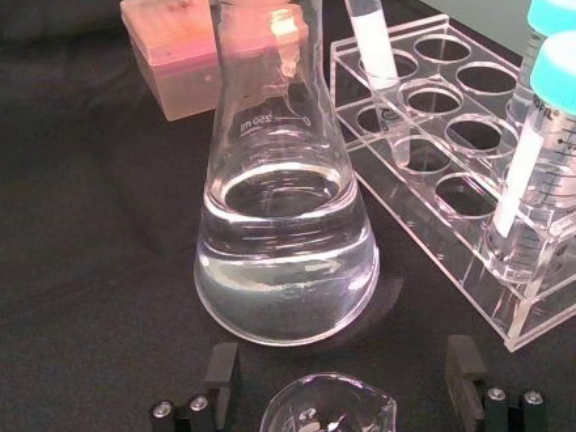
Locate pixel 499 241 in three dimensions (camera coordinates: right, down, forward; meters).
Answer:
(0.086, 0.010, 0.205)

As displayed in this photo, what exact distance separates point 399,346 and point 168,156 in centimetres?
17.8

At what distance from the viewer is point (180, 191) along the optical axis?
0.293m

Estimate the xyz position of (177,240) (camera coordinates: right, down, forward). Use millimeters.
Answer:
(-56, 12, 268)

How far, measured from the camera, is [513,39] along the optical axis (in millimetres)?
692

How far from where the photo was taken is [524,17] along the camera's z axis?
0.660 m

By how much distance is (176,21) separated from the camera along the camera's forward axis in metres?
0.332

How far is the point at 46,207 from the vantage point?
0.950ft

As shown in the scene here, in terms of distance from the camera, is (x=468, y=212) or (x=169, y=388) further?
(x=468, y=212)

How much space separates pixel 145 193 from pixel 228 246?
115mm

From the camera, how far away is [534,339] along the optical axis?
0.711 feet

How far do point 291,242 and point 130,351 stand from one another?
0.088 metres

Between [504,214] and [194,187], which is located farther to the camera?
[194,187]

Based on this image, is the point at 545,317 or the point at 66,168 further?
the point at 66,168

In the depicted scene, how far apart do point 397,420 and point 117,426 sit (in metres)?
0.106

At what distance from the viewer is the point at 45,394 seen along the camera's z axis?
0.216 meters

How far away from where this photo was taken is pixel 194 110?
13.49 inches

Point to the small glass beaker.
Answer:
(327, 430)
